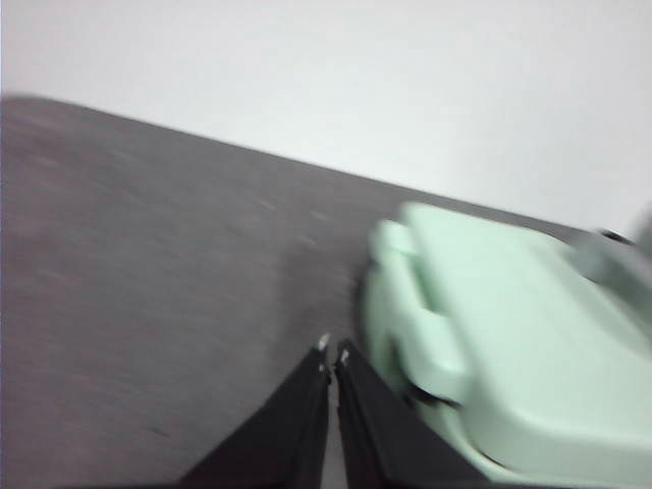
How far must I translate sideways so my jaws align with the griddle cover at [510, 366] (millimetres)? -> 90 mm to the right, more or less.
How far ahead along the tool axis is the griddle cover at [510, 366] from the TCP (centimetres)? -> Estimated 9.6 cm.
